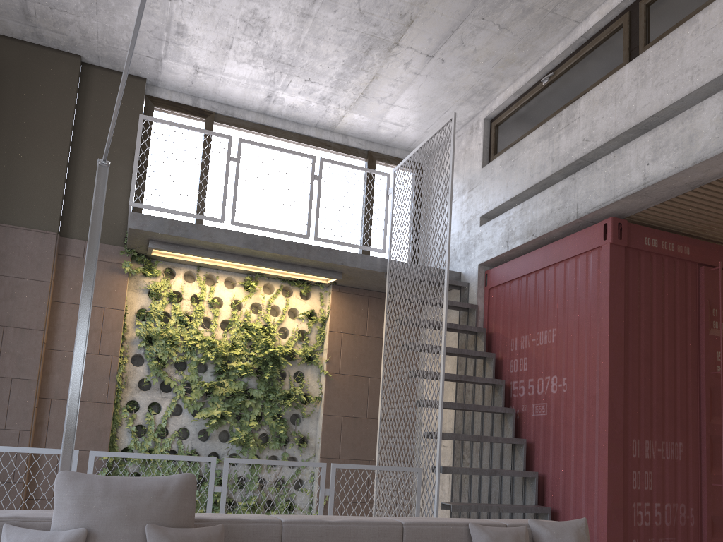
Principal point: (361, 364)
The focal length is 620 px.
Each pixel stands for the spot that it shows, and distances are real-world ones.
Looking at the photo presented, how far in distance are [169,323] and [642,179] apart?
489 centimetres

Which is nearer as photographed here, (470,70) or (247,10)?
(247,10)

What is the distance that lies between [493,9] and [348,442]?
4.70 meters

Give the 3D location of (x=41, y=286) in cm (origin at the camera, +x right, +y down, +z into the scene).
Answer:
(-323, -79, 625)

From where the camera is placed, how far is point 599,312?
5.23m

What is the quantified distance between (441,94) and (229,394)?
413cm

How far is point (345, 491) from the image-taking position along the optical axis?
7.30 meters

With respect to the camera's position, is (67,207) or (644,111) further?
(67,207)

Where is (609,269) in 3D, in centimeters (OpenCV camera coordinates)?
(206, -79, 513)

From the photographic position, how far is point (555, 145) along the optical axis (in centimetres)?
583

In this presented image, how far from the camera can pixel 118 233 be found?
6708 millimetres

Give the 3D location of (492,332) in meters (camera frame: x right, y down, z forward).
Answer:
(1.42, -0.34, 6.70)

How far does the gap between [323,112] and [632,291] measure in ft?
14.1

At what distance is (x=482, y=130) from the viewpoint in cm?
714

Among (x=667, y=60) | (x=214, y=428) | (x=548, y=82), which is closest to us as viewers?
(x=667, y=60)

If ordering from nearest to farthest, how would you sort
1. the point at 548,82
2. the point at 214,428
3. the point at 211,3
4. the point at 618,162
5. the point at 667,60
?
the point at 667,60
the point at 618,162
the point at 211,3
the point at 548,82
the point at 214,428

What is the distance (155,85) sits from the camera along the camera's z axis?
7125mm

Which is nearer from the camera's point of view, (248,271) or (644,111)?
(644,111)

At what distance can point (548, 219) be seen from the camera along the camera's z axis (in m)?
5.81

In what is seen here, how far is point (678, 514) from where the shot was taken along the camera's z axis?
5.18 meters

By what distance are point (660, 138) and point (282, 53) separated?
151 inches

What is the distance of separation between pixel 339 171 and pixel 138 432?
403 cm

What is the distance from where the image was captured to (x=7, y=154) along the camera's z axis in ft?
20.6
